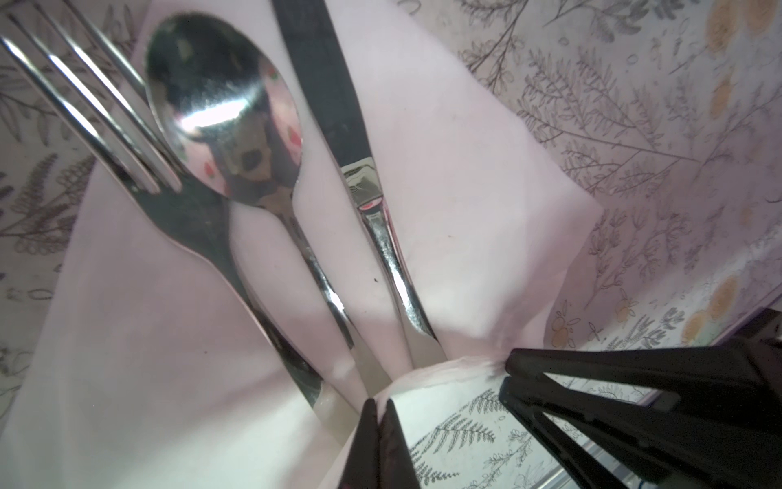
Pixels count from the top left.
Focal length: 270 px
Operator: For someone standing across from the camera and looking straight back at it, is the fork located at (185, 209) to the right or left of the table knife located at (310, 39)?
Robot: Right.
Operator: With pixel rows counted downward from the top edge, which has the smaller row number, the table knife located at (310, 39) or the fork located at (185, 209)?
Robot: The table knife.
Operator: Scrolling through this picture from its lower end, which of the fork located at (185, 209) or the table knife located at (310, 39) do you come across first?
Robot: The fork.
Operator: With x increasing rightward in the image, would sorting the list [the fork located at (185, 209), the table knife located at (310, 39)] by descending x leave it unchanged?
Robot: No.
